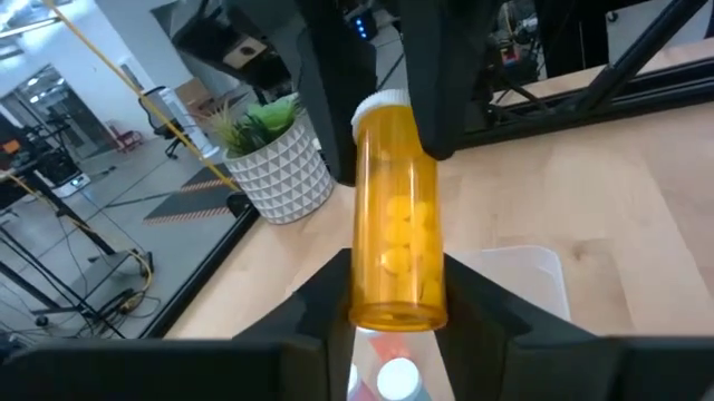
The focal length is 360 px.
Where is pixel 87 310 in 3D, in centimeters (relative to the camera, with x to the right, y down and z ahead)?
(-183.2, 71.8, 240.2)

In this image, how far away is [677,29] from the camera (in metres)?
0.367

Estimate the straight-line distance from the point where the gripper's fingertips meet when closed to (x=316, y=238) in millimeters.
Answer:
389

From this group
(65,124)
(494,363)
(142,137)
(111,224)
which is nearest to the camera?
(494,363)

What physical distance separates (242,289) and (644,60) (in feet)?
1.772

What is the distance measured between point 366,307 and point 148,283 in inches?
112.11

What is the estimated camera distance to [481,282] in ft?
0.266

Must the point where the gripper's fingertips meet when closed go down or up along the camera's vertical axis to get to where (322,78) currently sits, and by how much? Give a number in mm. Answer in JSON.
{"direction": "up", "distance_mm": 58}

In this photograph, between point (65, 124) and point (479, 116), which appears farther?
point (65, 124)

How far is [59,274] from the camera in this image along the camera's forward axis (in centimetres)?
295.6

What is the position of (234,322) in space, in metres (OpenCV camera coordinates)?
(-0.145, 0.138, 0.418)

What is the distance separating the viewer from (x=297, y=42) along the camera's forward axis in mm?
118

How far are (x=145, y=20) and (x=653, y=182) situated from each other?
6.208 m

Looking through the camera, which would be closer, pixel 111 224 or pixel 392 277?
pixel 392 277

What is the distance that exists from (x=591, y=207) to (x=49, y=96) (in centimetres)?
616.1

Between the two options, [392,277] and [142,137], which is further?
[142,137]

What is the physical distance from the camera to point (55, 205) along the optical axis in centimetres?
244.5

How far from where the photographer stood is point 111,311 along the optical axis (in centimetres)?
234.0

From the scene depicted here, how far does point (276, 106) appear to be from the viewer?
1.726 ft

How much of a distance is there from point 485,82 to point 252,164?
34.0 cm

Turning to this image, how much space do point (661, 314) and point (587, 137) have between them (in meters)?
0.253

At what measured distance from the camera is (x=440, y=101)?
9.1 centimetres

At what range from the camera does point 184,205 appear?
3.425 meters

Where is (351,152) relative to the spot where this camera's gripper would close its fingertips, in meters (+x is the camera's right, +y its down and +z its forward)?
(-0.013, -0.035, 0.001)

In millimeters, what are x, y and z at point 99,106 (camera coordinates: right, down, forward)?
(-3591, -1347, 4932)

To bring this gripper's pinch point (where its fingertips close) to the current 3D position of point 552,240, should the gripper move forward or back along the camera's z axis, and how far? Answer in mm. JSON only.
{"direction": "forward", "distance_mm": 221}

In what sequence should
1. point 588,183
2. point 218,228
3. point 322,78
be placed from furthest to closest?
point 218,228, point 588,183, point 322,78
